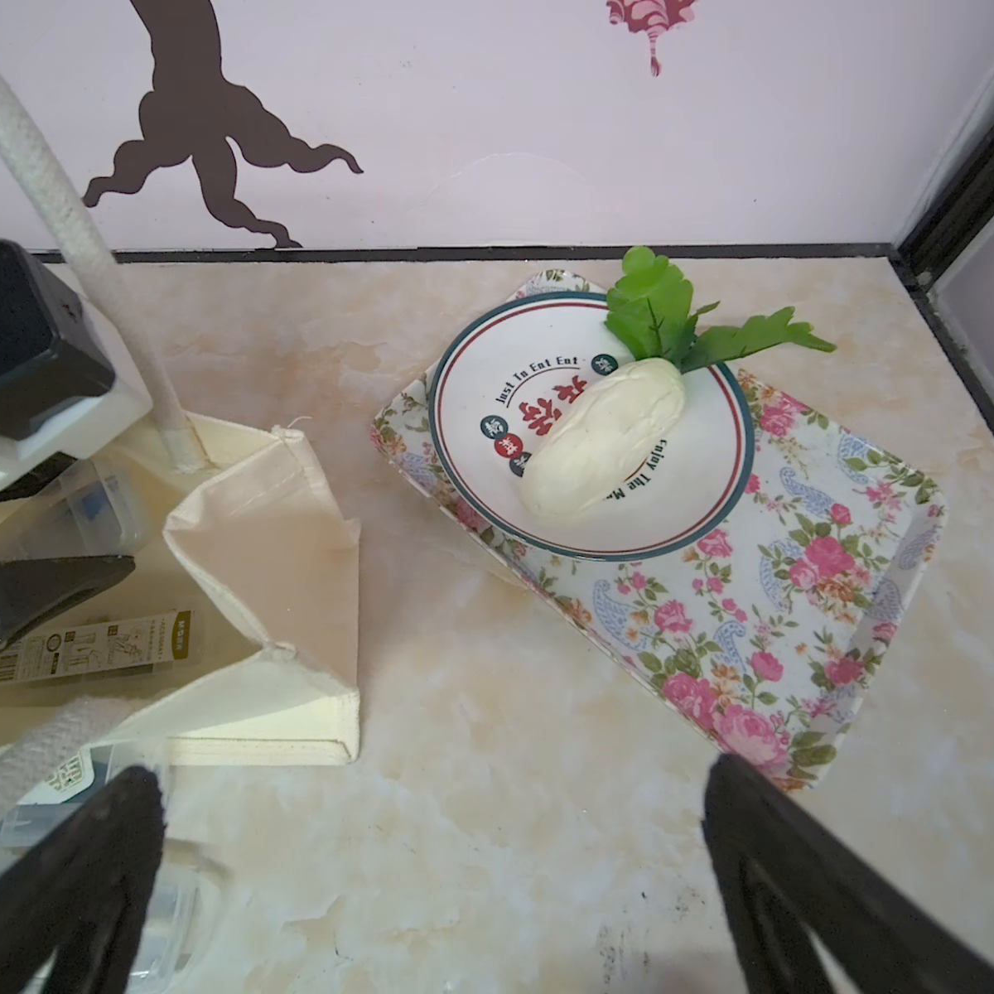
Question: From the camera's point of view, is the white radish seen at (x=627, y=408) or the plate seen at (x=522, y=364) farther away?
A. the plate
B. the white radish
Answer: A

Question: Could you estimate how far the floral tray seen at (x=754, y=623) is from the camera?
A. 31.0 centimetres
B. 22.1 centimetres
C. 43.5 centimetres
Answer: A

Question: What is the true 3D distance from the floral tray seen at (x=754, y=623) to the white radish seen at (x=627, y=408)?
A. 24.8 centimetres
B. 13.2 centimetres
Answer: B

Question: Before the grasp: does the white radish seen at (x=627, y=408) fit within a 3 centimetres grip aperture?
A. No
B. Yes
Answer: A

